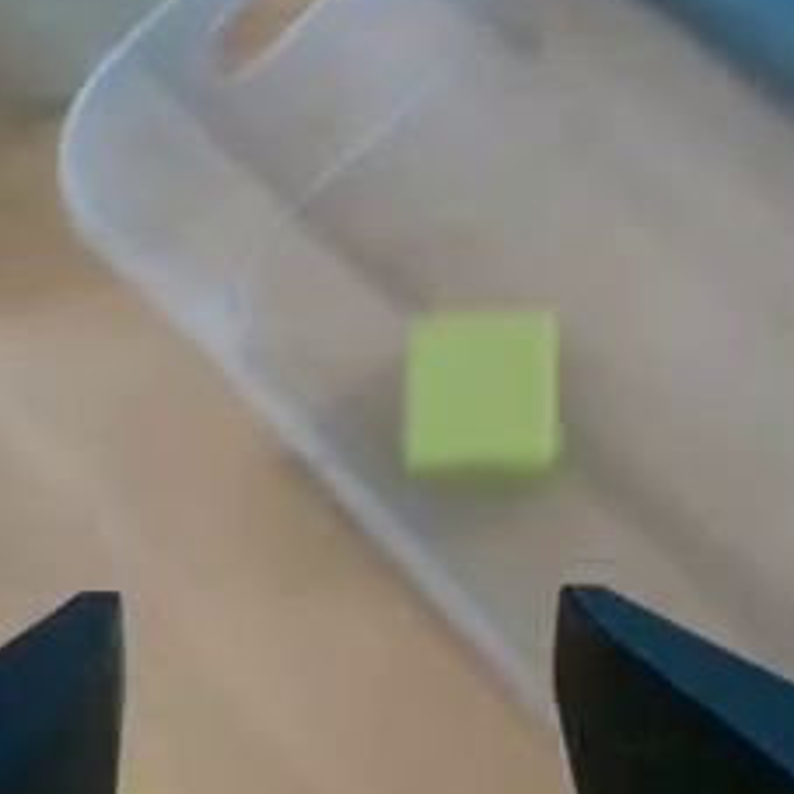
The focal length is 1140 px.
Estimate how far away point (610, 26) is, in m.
0.275
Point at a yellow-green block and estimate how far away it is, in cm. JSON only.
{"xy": [484, 431], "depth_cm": 23.0}
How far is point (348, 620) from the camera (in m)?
0.260
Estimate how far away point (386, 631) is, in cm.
25.8
